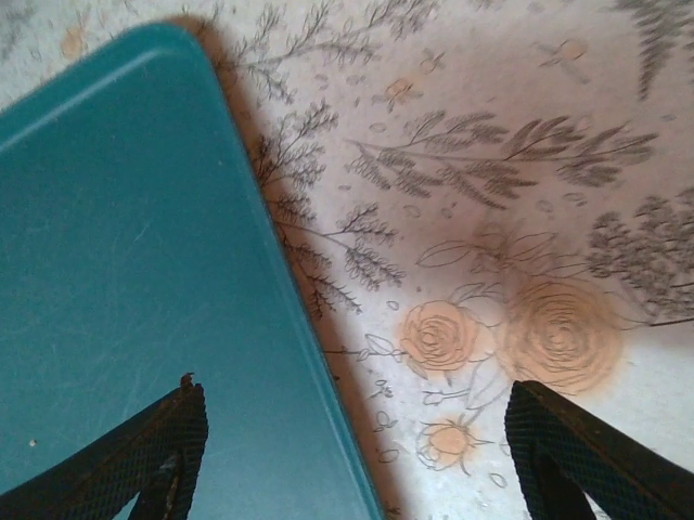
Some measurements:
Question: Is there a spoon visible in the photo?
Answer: No, there is no spoon visible in the photo.

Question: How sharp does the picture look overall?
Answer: Slightly soft and grainy

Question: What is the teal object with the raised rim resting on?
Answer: The teal object is resting on a surface printed with flowers and leaves.

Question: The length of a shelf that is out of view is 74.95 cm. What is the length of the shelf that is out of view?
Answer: The shelf is 74.95 cm long.

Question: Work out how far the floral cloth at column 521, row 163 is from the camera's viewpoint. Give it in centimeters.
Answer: 15.3 centimeters

